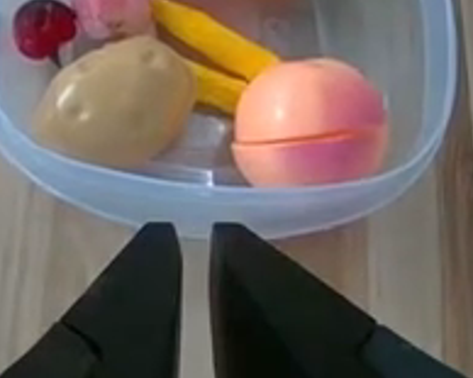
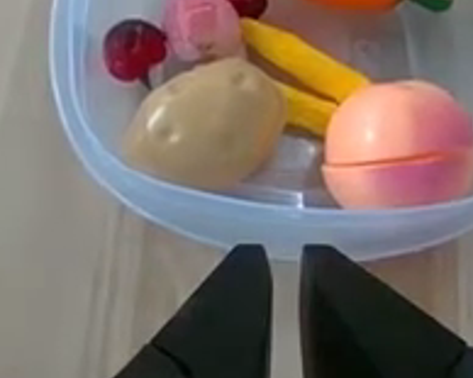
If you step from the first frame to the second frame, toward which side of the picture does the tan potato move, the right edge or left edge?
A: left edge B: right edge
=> B
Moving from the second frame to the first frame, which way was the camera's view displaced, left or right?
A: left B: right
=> B
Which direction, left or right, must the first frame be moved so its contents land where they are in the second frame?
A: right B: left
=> A
